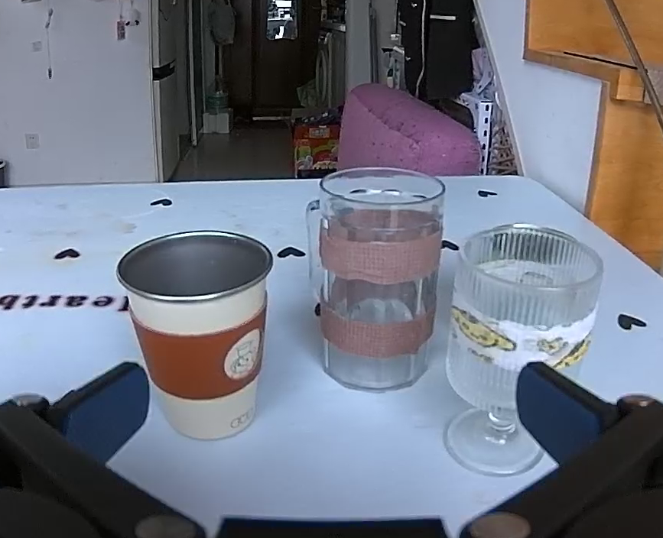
Give the pixel coordinates of any cup.

(199, 331)

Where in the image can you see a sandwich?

I don't see a sandwich.

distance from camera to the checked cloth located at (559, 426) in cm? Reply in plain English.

I can't find the checked cloth in this picture.

